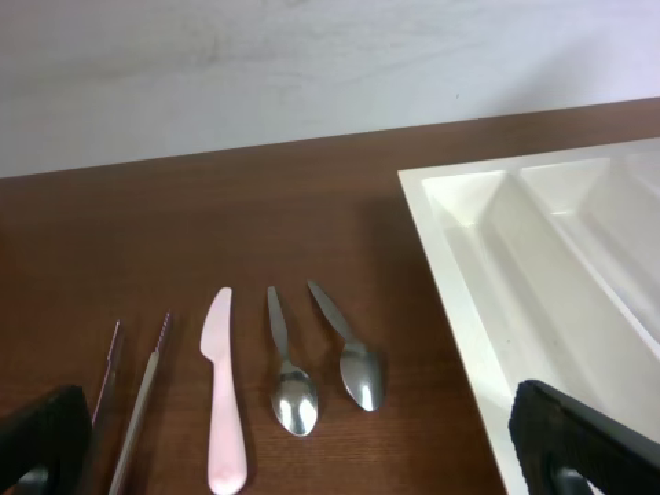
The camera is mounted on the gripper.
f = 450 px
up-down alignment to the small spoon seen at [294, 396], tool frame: 13 cm down.
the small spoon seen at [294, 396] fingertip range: 18 cm.
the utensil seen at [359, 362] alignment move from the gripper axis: 4 cm right, 12 cm down.
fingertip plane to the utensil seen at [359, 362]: 15 cm.
